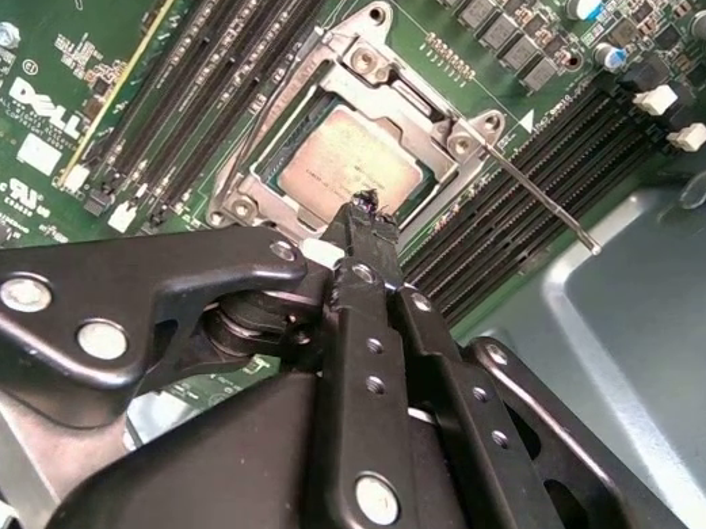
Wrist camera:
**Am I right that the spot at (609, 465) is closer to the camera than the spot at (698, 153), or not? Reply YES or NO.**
YES

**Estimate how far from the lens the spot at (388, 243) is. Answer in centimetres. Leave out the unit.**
15.5

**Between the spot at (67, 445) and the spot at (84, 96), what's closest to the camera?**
spot at (67, 445)

